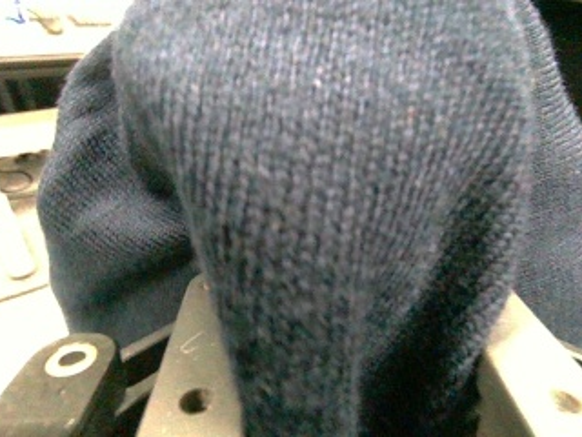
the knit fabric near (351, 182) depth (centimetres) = 5
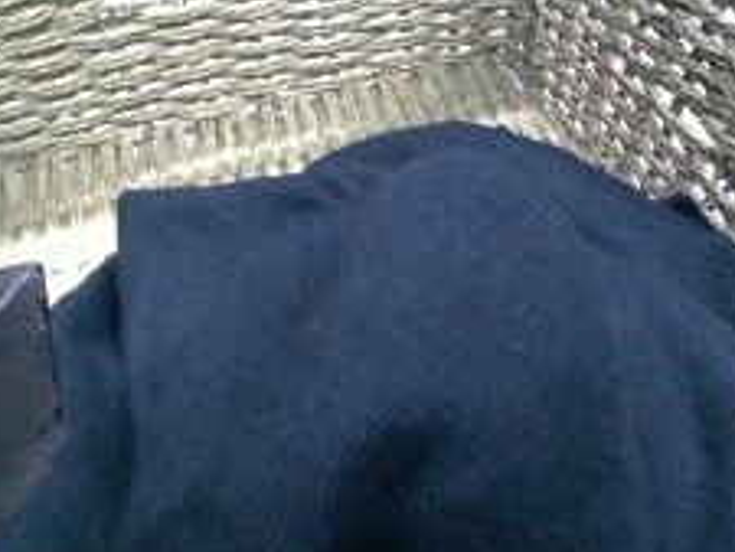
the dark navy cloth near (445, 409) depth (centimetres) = 10
